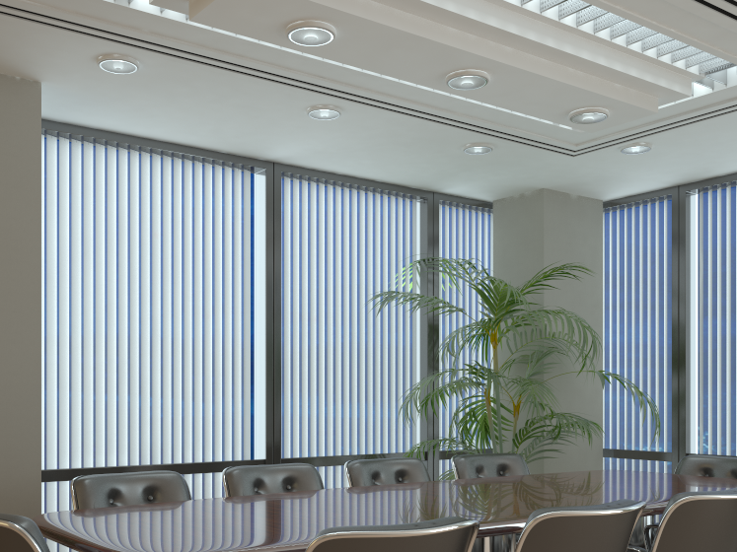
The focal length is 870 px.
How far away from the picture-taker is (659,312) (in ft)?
25.4

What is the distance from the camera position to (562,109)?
5.06m

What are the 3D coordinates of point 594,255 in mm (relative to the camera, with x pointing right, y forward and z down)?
(2031, 7978, -170)

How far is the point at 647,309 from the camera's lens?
785cm

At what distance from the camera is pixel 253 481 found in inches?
189

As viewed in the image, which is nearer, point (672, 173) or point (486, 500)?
point (486, 500)

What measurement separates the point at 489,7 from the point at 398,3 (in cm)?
49

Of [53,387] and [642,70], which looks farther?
[53,387]

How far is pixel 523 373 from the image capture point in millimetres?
7606

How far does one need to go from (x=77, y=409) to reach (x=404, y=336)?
294 centimetres

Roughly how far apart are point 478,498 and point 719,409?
3.76m

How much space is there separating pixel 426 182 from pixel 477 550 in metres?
3.98

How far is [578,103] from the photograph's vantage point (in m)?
4.97

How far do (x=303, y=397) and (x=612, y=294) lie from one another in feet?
10.5

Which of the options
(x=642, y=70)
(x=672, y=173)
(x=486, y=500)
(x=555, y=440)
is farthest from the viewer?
(x=672, y=173)

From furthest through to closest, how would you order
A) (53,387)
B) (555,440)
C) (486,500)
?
(555,440) → (53,387) → (486,500)

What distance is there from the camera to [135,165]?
6.21m

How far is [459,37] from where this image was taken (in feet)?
13.8

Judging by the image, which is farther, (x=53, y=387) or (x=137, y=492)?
(x=53, y=387)

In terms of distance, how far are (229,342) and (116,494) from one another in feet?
7.50

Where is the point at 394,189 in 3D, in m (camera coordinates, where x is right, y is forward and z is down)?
(0.21, 7.48, -0.71)

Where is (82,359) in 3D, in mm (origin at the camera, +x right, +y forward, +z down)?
(-1937, 5829, 562)

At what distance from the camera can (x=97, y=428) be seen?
5773mm
